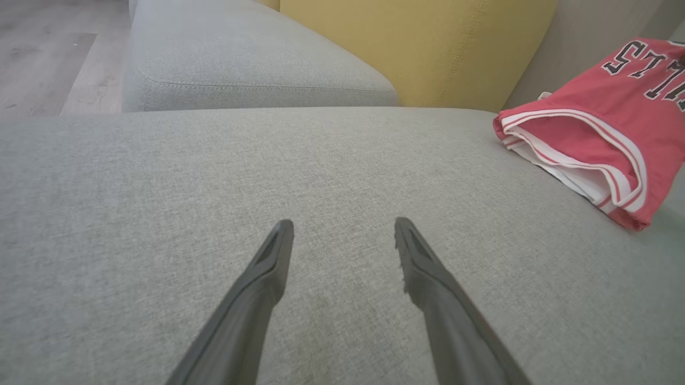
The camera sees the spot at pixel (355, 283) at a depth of 132 millimetres.
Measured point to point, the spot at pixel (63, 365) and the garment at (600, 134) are 430 millimetres apart.
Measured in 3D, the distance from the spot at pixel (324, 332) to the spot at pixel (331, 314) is 9 millimetres.
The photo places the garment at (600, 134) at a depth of 263 millimetres.
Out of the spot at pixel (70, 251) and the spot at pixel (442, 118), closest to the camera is the spot at pixel (70, 251).
